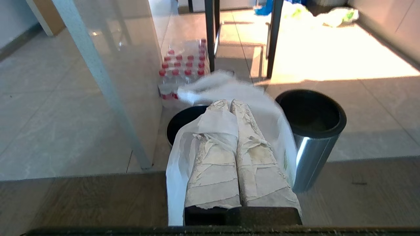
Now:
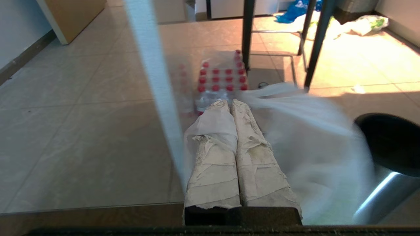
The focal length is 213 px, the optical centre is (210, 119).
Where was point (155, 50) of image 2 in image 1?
[80, 27]
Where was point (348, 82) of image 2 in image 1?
[311, 70]
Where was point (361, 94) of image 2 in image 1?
[319, 81]
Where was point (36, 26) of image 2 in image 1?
[23, 19]
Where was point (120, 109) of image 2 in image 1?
[95, 94]
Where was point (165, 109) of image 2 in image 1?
[100, 80]
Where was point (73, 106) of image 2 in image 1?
[52, 92]
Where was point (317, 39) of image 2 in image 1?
[272, 28]
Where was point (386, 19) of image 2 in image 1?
[355, 11]
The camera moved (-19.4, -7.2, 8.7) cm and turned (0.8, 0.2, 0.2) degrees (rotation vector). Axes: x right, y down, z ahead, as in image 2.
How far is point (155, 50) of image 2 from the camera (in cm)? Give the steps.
Same point in image 1: (80, 27)
Lens distortion: small
Without the rotation = (80, 27) rotated by (-0.8, -0.2, -0.2) degrees = (79, 31)
Parallax in x = 79 − 155 = -76 px
Pixels from centre = 79 − 210 = -131 px
Depth = (focal length × move right − pixels from centre × move ahead) ÷ parallax = (213 × (-19.4) − (-131) × 8.7) ÷ (-76) = (-4132.2 − (-1139.7)) ÷ (-76) = -2992.5 ÷ (-76) = 39.4 cm
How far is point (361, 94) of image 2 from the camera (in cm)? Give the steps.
Same point in image 1: (319, 81)
Lens distortion: small
Without the rotation = (319, 81) rotated by (-0.8, -0.2, -0.2) degrees = (318, 84)
Parallax in x = 318 − 361 = -43 px
Pixels from centre = 318 − 210 = 108 px
Depth = (focal length × move right − pixels from centre × move ahead) ÷ parallax = (213 × (-19.4) − 108 × 8.7) ÷ (-43) = (-4132.2 − 939.6) ÷ (-43) = -5071.8 ÷ (-43) = 117.9 cm
